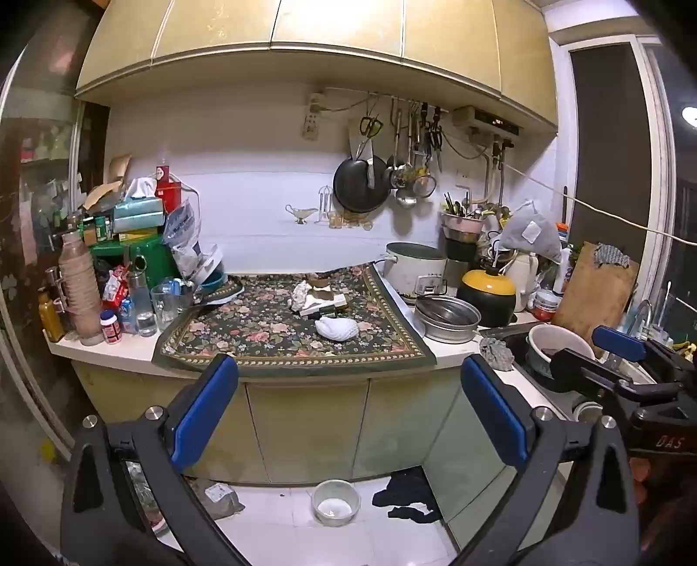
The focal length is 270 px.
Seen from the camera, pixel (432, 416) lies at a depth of 80 centimetres.
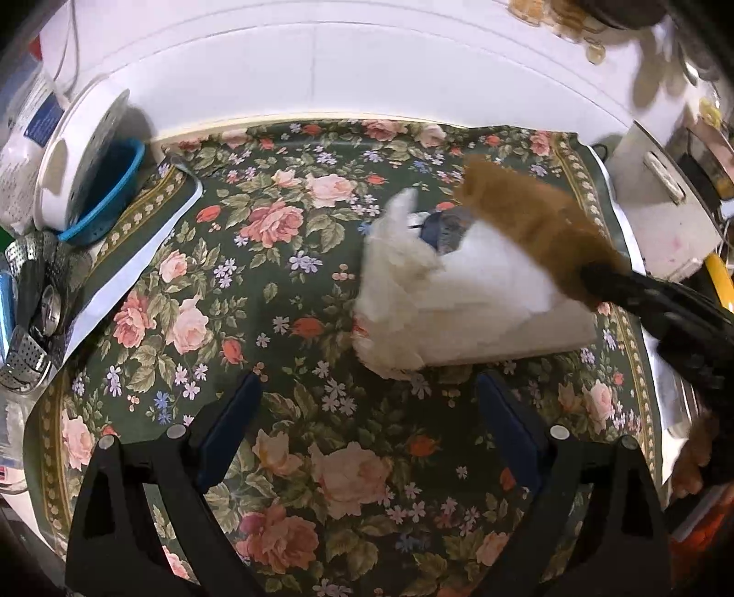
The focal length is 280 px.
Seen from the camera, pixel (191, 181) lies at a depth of 26 centimetres.
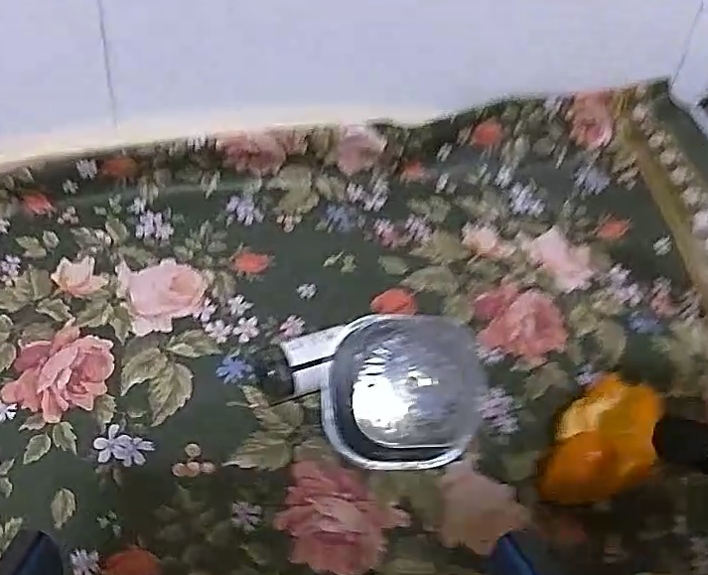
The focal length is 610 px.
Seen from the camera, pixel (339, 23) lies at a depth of 34 centimetres.
